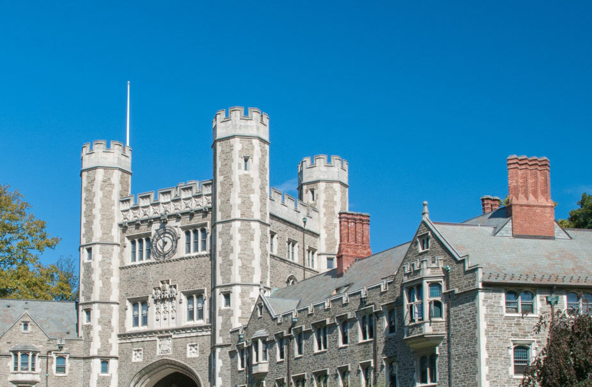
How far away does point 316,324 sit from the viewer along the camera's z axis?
51.0 metres

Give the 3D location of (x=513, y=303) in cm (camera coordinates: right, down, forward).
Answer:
(879, 448, 4075)

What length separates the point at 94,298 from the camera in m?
66.9

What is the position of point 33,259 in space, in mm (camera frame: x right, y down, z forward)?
(-20528, 5092, 75525)

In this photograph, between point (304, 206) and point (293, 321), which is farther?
point (304, 206)

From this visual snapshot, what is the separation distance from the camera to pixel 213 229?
64.0 m

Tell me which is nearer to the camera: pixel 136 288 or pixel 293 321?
pixel 293 321

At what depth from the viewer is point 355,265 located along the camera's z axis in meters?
54.7

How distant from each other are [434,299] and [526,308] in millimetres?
3809

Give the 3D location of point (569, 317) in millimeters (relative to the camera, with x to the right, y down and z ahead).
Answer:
(10216, 4712, 37899)

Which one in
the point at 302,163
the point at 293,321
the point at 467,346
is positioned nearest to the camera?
the point at 467,346

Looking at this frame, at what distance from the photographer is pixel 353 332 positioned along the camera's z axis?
47.9 metres

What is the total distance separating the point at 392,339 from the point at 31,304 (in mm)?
34438

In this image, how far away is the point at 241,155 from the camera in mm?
63790

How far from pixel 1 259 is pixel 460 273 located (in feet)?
146

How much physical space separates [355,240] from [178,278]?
1325 cm

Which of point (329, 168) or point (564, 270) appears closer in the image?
point (564, 270)

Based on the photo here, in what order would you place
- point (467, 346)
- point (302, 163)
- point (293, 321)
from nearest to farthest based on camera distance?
point (467, 346) → point (293, 321) → point (302, 163)

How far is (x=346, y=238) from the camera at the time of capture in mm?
58673

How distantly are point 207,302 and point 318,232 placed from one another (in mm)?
11614

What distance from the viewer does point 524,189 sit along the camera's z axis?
4586cm

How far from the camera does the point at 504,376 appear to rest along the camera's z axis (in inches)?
1565

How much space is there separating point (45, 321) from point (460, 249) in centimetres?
3746
